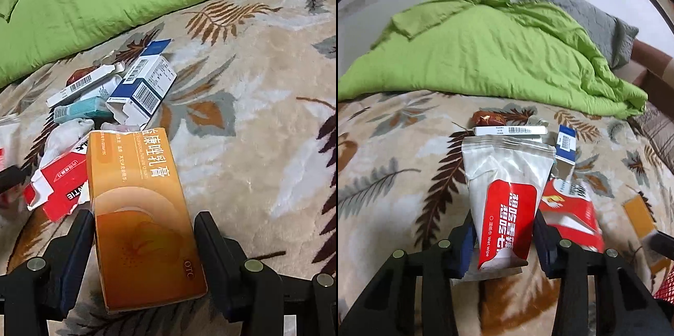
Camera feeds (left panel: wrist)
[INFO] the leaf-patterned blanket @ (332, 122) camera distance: 15.9 centimeters
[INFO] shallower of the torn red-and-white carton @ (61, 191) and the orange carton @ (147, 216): the orange carton
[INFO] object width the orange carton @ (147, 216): 4.6 centimeters
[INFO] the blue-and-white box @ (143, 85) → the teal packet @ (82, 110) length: 7.4 centimeters
